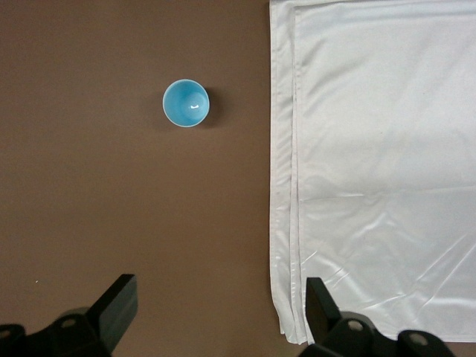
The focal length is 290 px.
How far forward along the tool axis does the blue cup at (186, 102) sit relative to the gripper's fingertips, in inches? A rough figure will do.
~15 inches.

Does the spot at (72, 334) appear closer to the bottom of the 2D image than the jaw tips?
Yes.

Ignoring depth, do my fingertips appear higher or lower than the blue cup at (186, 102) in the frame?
Lower.

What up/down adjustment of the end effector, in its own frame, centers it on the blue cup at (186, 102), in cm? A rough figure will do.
18 centimeters up.

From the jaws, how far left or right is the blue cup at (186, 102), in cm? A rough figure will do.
9 centimeters to the left.

